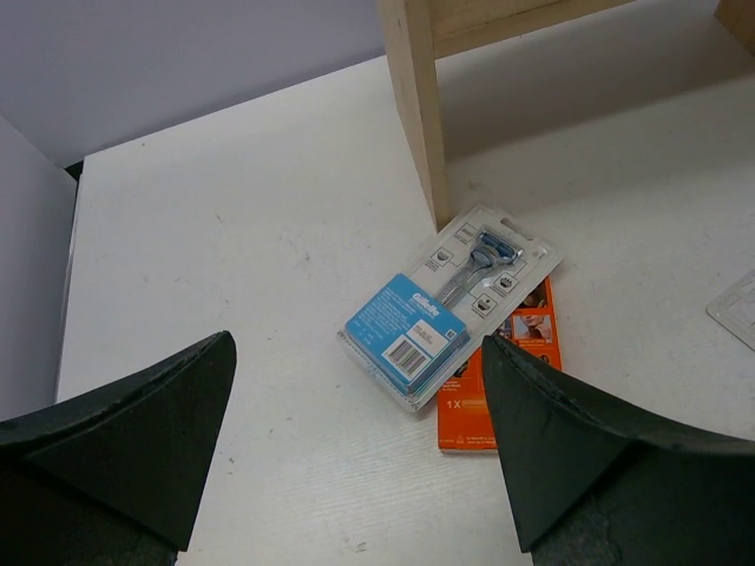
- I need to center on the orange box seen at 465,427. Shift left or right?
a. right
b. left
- a. right
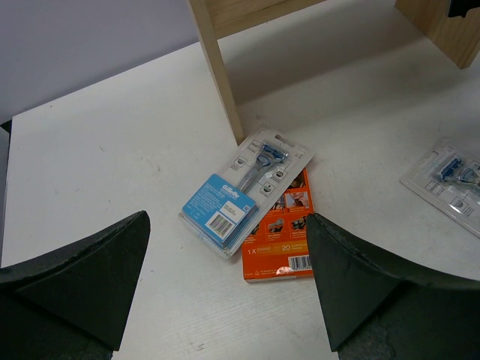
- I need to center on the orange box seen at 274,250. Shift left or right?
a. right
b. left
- a. right
